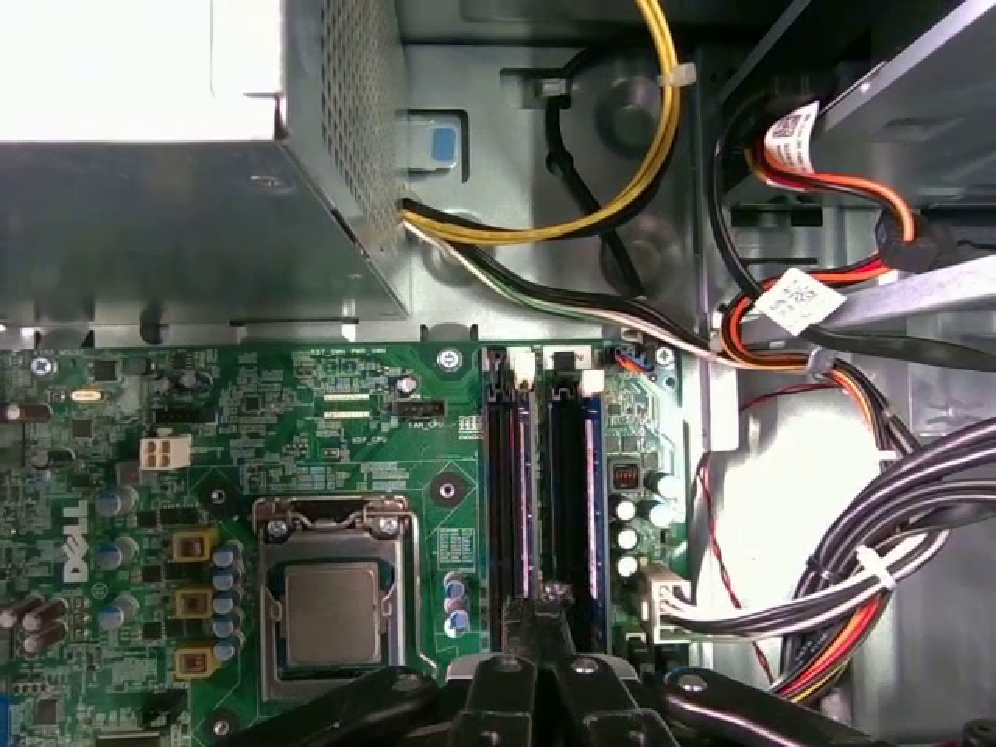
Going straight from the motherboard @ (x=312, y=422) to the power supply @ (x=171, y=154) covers fourteen centimetres.
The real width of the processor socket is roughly three centimetres.
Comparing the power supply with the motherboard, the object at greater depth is the motherboard.
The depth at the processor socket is twenty centimetres.
